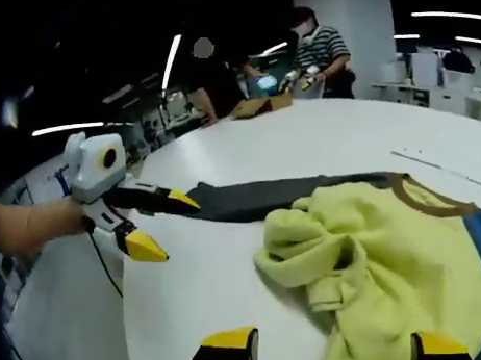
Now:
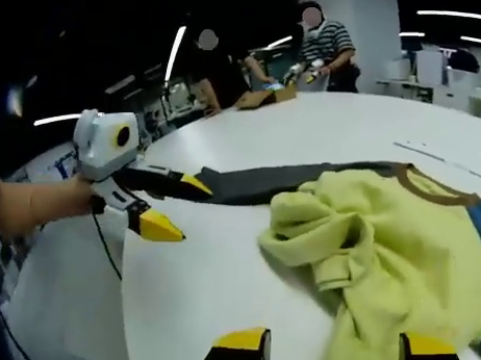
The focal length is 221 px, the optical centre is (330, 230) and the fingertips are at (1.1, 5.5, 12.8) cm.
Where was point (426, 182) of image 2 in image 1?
[422, 193]
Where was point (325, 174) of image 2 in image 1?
[318, 190]
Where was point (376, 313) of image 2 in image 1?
[368, 334]
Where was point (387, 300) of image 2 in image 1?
[380, 319]
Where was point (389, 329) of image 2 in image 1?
[382, 349]
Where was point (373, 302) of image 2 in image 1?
[365, 323]
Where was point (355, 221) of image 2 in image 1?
[347, 242]
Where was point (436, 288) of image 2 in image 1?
[430, 306]
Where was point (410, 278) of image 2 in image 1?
[404, 296]
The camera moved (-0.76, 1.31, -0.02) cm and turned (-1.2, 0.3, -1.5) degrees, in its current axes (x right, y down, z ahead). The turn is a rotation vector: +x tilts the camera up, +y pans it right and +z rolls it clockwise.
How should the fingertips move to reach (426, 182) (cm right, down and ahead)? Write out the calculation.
Match in image 1: (422, 193)
Lens distortion: small
Corrected for the turn = (422, 193) rotated by (1.2, -0.3, 1.5) degrees = (422, 191)
Disparity in y = 191 - 182 = 9 px, too small to triangulate
Depth by eye ~ 30.3 cm
Right of the camera ~ 14.3 cm
Down from the camera ~ -7.2 cm
Offset = (right, down, depth) - fingertips = (14.3, -7.2, 30.3) - (1.1, 5.5, 12.8) = (13.2, -12.7, 17.5) cm
Is that point where the fingertips would close? no
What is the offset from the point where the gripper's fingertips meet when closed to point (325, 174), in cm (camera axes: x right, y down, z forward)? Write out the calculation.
Match in image 1: (318, 190)
Lens distortion: small
Corrected for the turn = (318, 190) rotated by (1.2, -0.3, 1.5) degrees = (318, 185)
Disparity in y = 185 - 174 = 11 px
Pixels from centre = 185 - 230 = -45 px
Depth = (focal length * move down - pixels from centre * move ahead) / disparity = (221 * 1.31 - (-45) * (-0.02)) / 11 = (289.51 - 0.9) / 11 = 288.61 / 11 = 26.2 cm
Right of the camera ~ -0.6 cm
Down from the camera ~ -6.9 cm
Offset = (right, down, depth) - fingertips = (-0.6, -6.9, 26.2) - (1.1, 5.5, 12.8) = (-1.7, -12.4, 13.4) cm
Is that point where the fingertips would close? no
